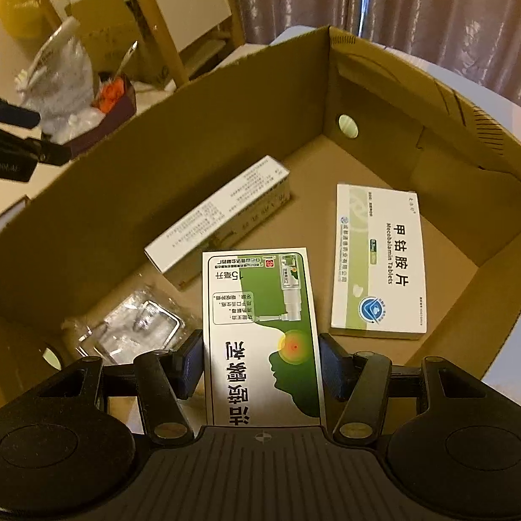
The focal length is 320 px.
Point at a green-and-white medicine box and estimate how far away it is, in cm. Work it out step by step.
Position in the image: (260, 326)
Edges: (203, 341), (317, 336)
Apparent size = √((317 - 203)² + (341 - 336)²) = 114 px
True size ≈ 4.7 cm
Depth = focal length · true size / apparent size = 320 · 4.7 / 114 = 13.2 cm
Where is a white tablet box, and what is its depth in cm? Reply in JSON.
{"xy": [380, 263], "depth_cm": 22.0}
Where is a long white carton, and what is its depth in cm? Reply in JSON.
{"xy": [221, 221], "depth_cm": 22.9}
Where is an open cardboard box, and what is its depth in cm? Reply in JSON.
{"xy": [221, 111], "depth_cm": 19.8}
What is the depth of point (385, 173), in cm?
26.7
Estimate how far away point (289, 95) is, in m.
0.230
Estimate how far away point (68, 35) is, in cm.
56.3
